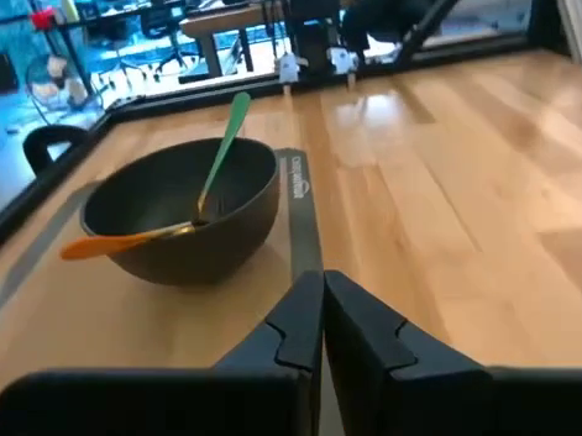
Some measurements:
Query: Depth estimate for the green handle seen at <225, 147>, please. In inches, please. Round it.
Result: 14 inches.
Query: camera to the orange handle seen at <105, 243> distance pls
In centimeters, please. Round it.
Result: 20 centimeters.
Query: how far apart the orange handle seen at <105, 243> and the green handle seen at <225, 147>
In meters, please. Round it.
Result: 0.17 meters.
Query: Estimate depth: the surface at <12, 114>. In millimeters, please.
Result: 4015 millimeters.
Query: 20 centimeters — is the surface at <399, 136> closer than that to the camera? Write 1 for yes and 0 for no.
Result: 0
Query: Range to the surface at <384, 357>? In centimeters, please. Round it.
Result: 6 centimeters.
